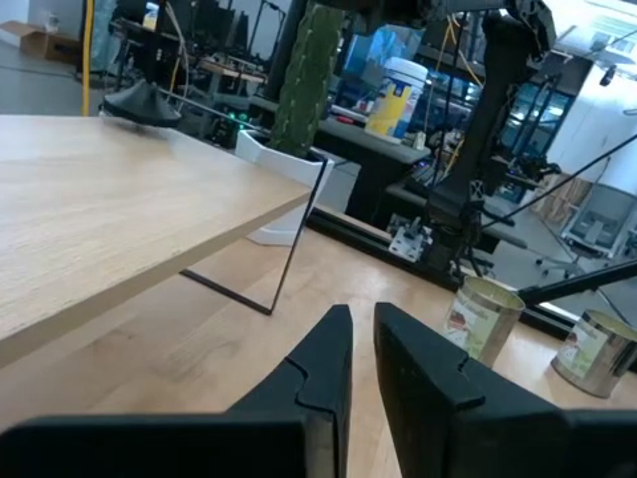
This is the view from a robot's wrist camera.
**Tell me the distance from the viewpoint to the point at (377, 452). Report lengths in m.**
It's 0.33 metres away.

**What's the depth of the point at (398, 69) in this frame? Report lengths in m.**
Somewhere near 1.19 metres.

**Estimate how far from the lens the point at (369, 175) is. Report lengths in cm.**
The point at (369, 175) sits about 111 centimetres away.

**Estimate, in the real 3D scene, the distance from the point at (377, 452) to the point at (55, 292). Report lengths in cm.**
approx 27 centimetres

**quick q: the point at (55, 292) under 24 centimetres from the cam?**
yes

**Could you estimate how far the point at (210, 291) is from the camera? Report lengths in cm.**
About 47 centimetres.

